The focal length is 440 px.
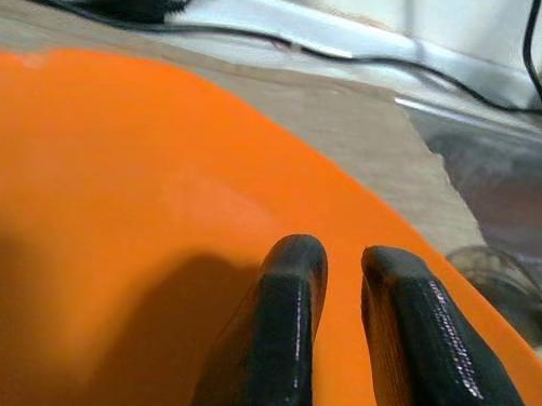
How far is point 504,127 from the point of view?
1.284 feet

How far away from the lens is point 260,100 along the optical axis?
0.933ft

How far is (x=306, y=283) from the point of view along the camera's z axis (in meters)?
0.074

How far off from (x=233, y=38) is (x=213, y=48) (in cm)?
2.9

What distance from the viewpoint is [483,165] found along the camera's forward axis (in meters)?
0.386

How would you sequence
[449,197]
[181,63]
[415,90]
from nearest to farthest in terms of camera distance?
[449,197], [181,63], [415,90]

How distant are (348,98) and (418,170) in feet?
0.304

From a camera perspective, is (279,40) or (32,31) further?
(279,40)

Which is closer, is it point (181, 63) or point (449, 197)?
point (449, 197)

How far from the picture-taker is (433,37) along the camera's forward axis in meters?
0.440

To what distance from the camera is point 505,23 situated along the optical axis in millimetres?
433

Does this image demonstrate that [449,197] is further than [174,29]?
No

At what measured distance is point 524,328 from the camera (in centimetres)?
15.7

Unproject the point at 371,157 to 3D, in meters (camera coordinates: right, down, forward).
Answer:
(0.059, -0.027, 0.256)

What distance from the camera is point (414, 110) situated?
36.2cm

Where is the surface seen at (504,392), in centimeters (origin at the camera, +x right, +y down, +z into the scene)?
(3.2, 2.6, 5.7)

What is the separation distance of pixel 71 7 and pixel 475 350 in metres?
0.348

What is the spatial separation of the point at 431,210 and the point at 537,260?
12.91 inches

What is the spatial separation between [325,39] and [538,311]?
0.325m

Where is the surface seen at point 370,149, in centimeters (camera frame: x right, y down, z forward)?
(6.0, -3.3, 26.3)

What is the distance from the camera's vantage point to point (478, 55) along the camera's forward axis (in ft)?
1.483

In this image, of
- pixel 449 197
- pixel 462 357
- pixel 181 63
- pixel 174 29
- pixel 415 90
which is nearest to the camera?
pixel 462 357

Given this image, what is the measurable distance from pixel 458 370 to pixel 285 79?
0.290m
